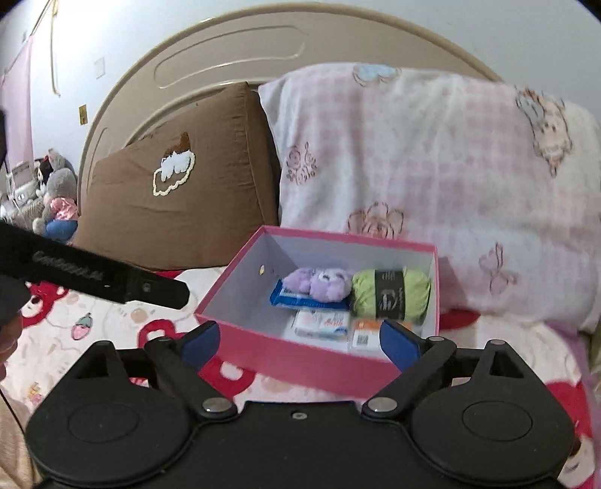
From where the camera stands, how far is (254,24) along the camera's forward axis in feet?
1.34

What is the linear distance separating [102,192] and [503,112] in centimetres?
91.5

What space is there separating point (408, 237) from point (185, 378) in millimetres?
407

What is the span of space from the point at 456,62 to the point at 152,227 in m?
0.68

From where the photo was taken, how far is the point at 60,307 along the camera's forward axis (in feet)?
1.65

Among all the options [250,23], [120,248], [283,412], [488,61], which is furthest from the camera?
[120,248]

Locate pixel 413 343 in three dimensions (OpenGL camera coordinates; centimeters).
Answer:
(4.4, -3.2, -9.8)

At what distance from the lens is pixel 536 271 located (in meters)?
0.31

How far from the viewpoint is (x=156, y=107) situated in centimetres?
57.9

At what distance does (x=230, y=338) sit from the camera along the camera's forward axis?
1.057 ft

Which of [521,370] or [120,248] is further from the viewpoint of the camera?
[120,248]

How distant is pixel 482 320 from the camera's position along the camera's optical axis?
36.7 centimetres

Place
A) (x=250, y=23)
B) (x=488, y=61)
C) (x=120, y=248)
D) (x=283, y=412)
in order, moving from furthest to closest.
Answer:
(x=120, y=248) → (x=250, y=23) → (x=488, y=61) → (x=283, y=412)

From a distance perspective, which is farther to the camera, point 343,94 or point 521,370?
point 343,94

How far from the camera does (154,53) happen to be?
19.29 inches

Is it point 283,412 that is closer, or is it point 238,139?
point 283,412

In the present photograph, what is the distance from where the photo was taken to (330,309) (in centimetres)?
40.5

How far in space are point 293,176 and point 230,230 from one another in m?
0.16

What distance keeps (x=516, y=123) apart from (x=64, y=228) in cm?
147.1

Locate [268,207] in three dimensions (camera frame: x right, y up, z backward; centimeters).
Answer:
(-5.8, 10.2, -52.8)

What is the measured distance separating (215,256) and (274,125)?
281mm

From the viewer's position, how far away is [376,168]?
0.41m

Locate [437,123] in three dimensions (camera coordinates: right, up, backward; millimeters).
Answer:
(202, 200, -338)
